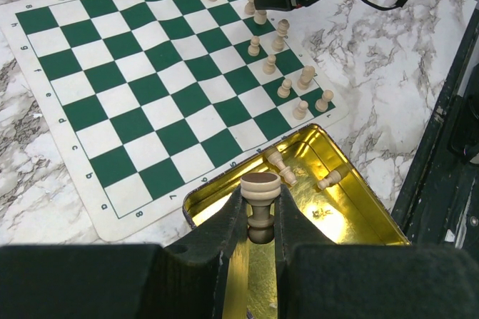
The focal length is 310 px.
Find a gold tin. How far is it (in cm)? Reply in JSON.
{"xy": [343, 208], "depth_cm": 36.2}
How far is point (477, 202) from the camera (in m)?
0.41
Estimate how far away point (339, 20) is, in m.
0.50
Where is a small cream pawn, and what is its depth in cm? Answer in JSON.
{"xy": [270, 62], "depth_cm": 40.3}
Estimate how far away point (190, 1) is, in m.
0.44
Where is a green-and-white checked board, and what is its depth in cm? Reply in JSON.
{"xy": [163, 108], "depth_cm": 36.8}
